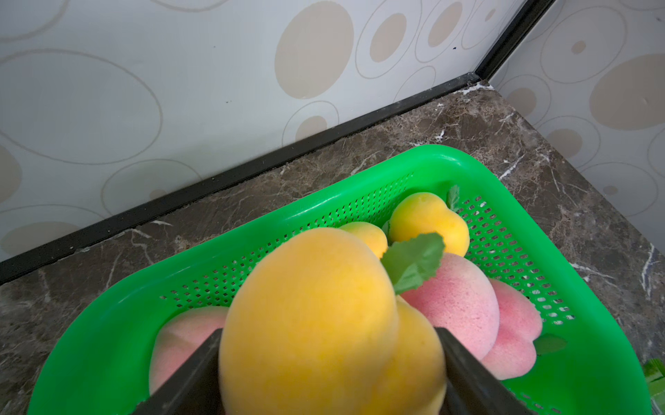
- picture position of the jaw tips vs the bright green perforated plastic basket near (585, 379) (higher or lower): Higher.
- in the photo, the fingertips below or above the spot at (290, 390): Above.
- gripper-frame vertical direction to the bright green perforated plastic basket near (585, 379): Down.
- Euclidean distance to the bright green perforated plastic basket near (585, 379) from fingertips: 25.0 cm.
